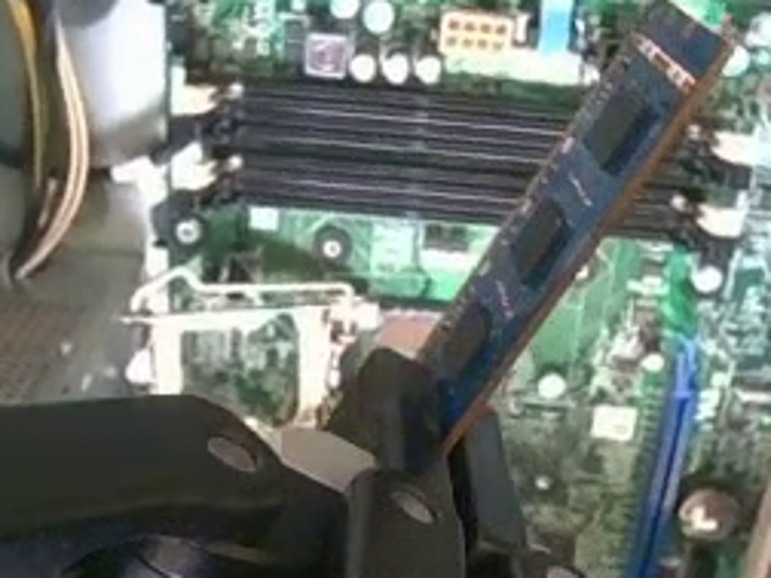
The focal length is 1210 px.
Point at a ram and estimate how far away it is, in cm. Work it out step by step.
Location: (579, 194)
Endpoints: (431, 428), (698, 18)
Size in the image = √((698 − 431)² + (428 − 18)²) = 489 px
Real size ≈ 5.5 cm
Distance from the camera = focal length × real size / size in the image = 1210 × 5.5 / 489 = 13.6 cm
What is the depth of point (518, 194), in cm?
34.7
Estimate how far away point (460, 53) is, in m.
0.324
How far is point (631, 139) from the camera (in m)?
0.135
